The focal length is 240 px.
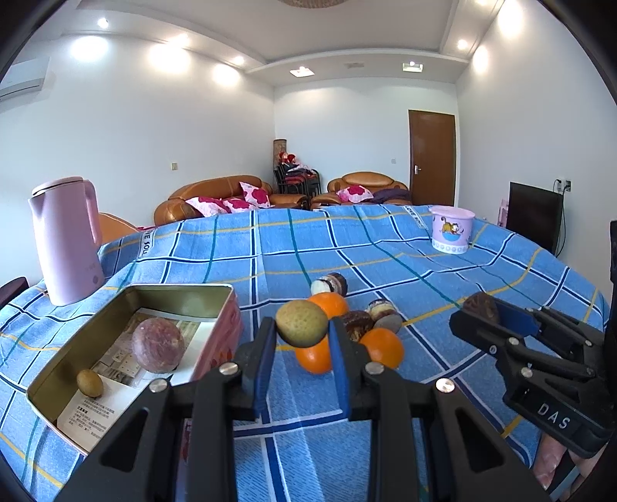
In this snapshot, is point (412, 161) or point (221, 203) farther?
point (412, 161)

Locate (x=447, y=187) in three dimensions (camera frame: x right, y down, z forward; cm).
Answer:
(264.5, -139.6, 353.1)

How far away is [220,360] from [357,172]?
163.33 inches

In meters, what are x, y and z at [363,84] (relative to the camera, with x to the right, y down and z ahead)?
(1.149, -3.348, 3.354)

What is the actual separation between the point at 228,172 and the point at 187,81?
154.8cm

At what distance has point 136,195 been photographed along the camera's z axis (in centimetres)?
195.0

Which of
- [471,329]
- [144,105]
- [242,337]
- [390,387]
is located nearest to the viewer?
[390,387]

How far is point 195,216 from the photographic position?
87.58 inches

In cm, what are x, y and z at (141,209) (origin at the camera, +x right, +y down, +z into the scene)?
(-170.7, -58.1, 204.8)

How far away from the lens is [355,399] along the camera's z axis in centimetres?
6.8

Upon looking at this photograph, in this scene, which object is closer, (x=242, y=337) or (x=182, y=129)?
(x=242, y=337)

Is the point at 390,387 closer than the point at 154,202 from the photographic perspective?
Yes

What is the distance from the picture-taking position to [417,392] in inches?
2.64

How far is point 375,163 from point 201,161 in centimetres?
291.8

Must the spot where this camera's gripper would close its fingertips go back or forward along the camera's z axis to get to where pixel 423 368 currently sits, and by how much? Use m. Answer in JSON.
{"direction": "forward", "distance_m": 0.040}

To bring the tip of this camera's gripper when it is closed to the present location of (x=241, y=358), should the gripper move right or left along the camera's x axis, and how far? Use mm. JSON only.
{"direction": "left", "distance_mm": 24}

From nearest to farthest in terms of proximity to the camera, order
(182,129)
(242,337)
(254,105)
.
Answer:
(242,337) < (182,129) < (254,105)

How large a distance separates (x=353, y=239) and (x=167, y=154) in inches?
106.63

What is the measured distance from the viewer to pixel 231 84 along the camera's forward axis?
284.1 centimetres

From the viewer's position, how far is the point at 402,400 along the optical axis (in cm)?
6.0

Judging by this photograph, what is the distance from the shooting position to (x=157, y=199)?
87.20 inches

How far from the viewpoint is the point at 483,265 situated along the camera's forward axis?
34.7 centimetres

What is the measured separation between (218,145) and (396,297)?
11.292 feet

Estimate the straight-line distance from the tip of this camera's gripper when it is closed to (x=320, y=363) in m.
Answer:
0.057

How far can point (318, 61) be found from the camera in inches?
109.94

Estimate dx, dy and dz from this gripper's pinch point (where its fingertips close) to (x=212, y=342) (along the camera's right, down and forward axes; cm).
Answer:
(-6.5, 2.2, 2.7)

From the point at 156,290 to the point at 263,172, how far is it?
13.883 ft
